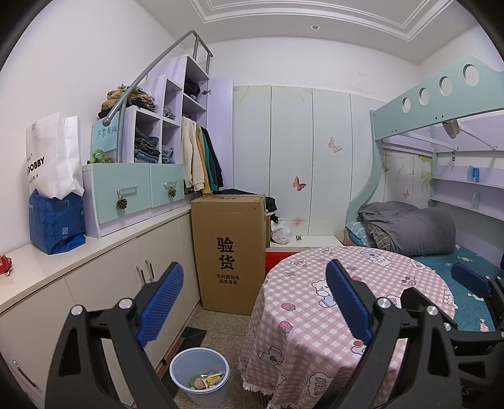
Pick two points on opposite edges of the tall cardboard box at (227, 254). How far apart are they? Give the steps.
Actual span ≈ 45.5 cm
Opposite edges: (195, 255), (265, 254)
Span in the image = √((265 - 195)² + (255 - 254)²) = 70 px
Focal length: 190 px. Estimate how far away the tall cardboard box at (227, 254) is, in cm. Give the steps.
Depth = focal length · actual span / span in the image = 190 · 45.5 / 70 = 123.5 cm
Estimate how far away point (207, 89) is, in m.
1.578
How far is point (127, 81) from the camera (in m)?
0.924
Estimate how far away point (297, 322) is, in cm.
32.7
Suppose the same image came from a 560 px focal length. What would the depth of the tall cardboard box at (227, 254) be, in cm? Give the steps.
Depth = focal length · actual span / span in the image = 560 · 45.5 / 70 = 364.0 cm
